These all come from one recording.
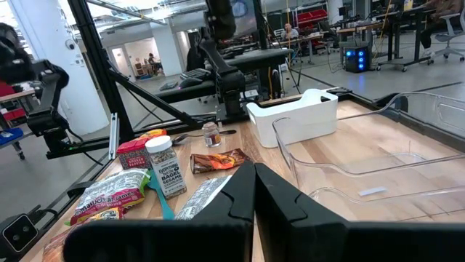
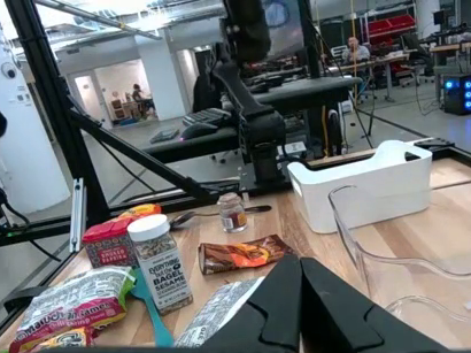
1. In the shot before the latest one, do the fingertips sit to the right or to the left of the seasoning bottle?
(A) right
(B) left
(A) right
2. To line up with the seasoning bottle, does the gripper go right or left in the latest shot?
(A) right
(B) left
(B) left
